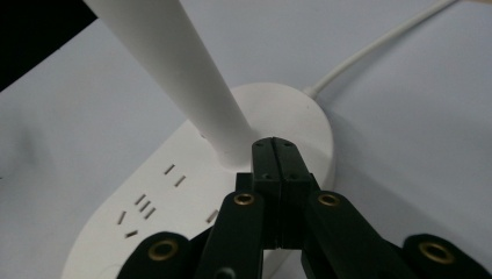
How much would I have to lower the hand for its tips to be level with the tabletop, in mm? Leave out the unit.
53

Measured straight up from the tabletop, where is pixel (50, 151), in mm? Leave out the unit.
0

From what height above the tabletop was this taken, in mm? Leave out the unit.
150

